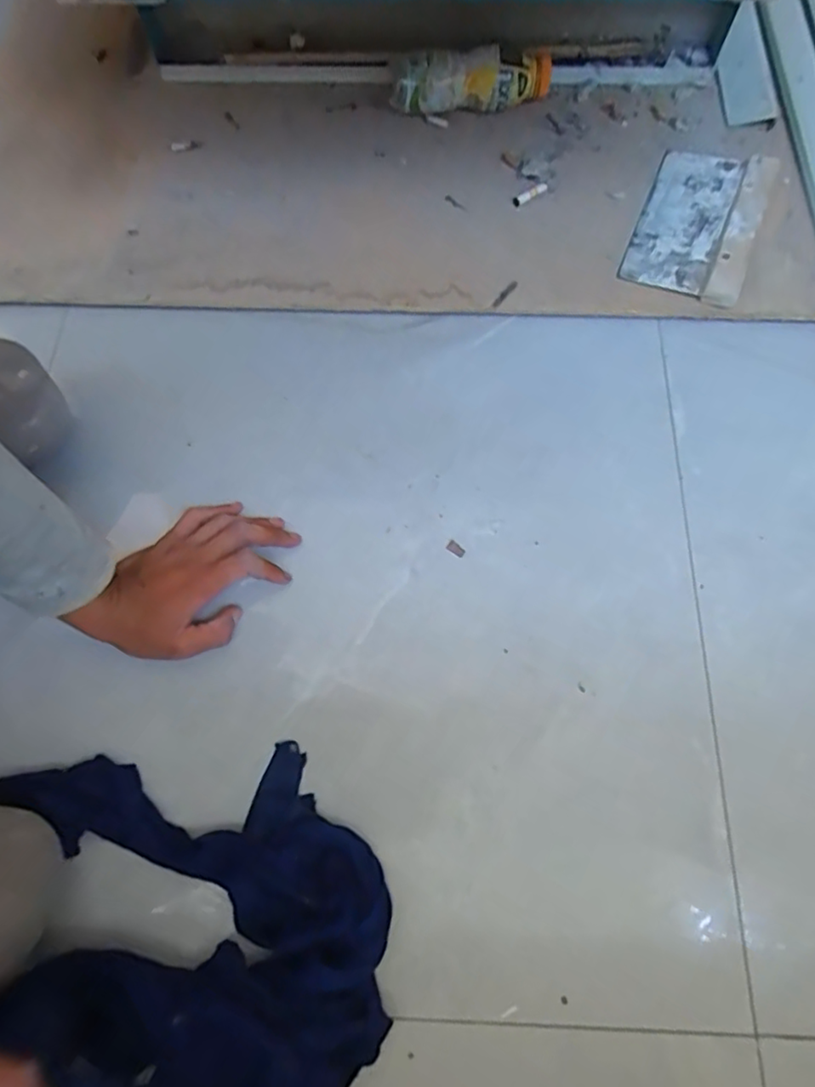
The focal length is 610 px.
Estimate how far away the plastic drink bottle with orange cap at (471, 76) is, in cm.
69.0
